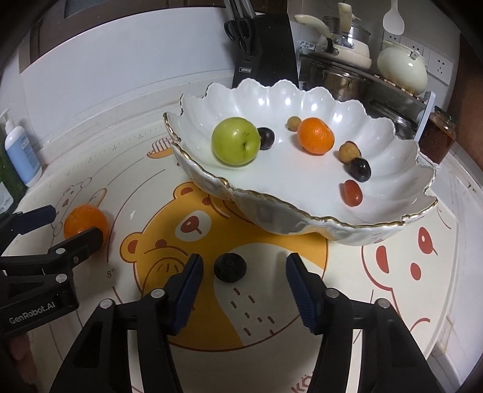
- I'd like the distance from the camera to the dark fruit at [230, 266].
A: 0.24 metres
B: 0.12 metres
C: 0.06 metres
- B
- What's the dark fruit at [230, 266]'s width?
A: 0.02 metres
B: 0.04 metres
- A
